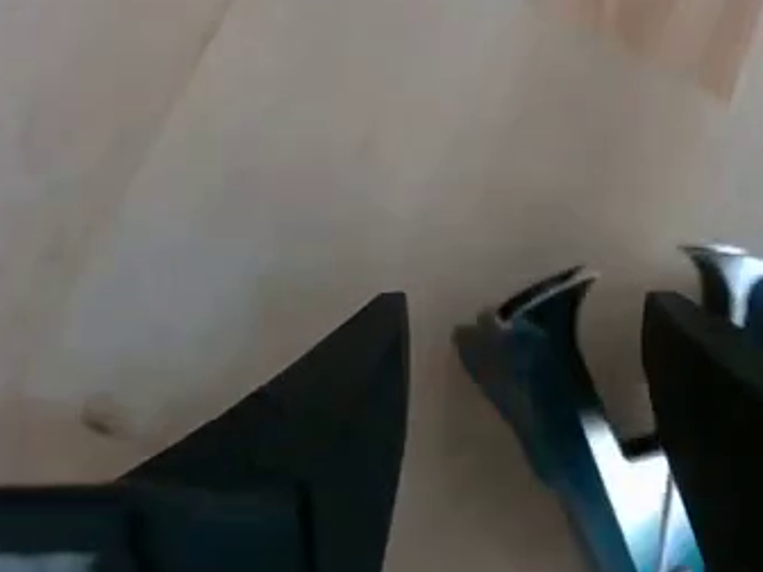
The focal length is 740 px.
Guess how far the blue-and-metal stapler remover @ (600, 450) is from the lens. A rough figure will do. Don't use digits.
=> Eleven centimetres
